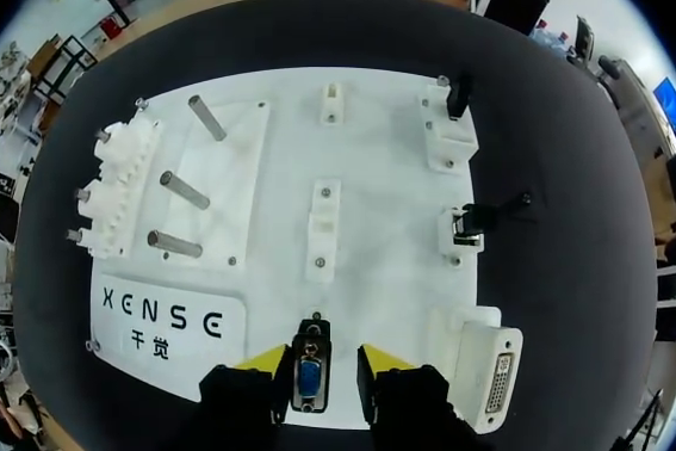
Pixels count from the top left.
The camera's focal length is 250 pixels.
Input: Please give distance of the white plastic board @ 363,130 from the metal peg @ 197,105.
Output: In the real scene, the white plastic board @ 363,130 and the metal peg @ 197,105 are separated by 105 mm, point to point.
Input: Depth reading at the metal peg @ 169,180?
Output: Looking through the camera, the metal peg @ 169,180 is about 98 mm away.
